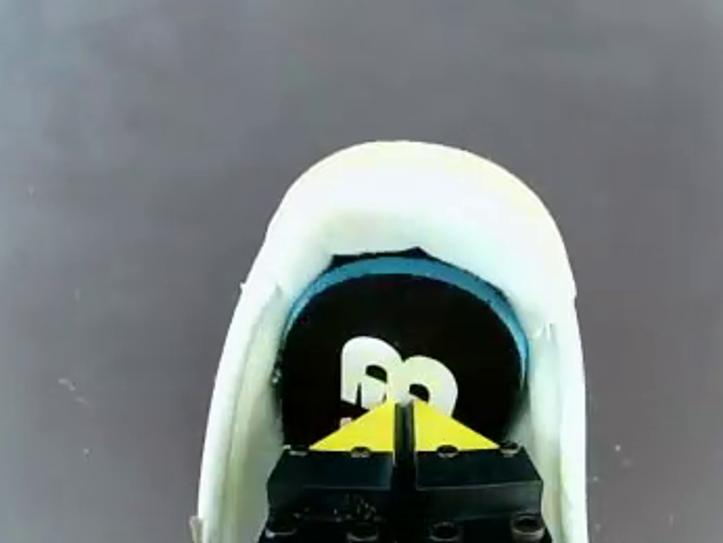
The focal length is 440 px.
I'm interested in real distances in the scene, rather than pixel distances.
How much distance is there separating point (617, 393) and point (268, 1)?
0.863 feet

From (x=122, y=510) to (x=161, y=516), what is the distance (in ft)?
0.079

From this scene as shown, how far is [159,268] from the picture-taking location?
0.187 meters

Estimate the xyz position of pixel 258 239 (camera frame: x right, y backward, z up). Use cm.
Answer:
(-4.4, -18.5, 1.3)

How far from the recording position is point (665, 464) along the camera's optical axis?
15.4cm

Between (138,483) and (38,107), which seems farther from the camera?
(38,107)

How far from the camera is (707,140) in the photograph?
176mm

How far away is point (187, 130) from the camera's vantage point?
7.76 inches

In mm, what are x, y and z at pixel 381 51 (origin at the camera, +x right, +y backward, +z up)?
(8, -196, 107)

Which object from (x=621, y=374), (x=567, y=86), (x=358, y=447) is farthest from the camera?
(x=567, y=86)

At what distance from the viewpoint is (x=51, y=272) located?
19.2 cm

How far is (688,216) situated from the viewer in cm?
17.1

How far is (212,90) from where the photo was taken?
200 millimetres

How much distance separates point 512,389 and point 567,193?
103 mm

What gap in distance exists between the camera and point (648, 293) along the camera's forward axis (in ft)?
0.550

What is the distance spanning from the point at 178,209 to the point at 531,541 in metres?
0.186

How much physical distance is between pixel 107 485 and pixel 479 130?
0.810 ft

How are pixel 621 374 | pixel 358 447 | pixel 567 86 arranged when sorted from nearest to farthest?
pixel 358 447 < pixel 621 374 < pixel 567 86

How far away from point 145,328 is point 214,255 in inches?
1.88

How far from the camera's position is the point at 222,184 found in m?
0.191

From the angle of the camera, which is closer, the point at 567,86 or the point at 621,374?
the point at 621,374

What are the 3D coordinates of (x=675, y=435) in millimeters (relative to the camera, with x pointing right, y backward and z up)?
(141, -156, -80)

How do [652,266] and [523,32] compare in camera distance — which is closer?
[652,266]
